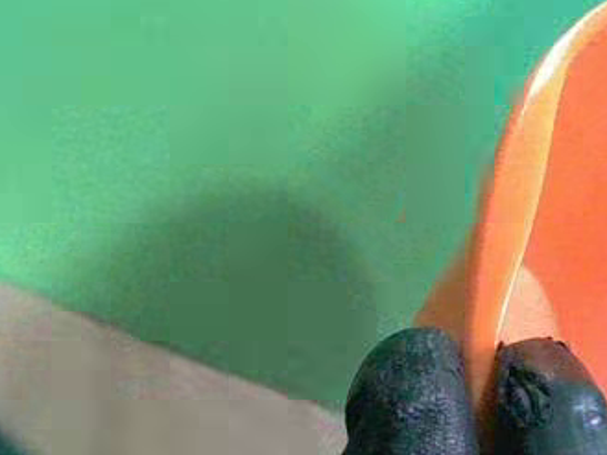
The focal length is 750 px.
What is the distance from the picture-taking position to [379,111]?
32.6cm

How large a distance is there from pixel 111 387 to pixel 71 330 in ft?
0.106

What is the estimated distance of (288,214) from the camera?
1.135 feet

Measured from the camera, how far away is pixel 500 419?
0.248 ft

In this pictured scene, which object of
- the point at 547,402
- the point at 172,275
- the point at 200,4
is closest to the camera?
the point at 547,402

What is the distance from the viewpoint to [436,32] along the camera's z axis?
0.308 m

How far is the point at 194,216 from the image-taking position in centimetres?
33.4

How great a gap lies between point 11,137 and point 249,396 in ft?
0.592

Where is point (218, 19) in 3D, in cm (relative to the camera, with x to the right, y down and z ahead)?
(-2.9, -7.3, 28.3)

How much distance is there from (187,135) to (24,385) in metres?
0.119

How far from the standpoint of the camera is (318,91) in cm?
31.2

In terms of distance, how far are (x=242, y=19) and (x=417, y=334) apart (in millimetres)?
225

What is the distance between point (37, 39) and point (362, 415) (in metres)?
0.234

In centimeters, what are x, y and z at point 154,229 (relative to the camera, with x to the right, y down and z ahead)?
(-6.2, 0.2, 33.2)

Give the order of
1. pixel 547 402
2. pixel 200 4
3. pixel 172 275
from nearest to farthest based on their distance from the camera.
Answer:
pixel 547 402
pixel 200 4
pixel 172 275

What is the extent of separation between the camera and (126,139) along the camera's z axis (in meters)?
0.303

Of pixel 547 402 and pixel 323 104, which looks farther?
pixel 323 104

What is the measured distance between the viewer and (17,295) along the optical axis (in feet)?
1.096

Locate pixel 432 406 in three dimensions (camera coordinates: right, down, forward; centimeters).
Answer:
(1.2, 1.7, 6.8)

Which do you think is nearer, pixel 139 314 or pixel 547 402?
pixel 547 402

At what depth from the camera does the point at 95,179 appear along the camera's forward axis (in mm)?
310

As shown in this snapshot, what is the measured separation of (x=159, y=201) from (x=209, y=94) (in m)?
0.052
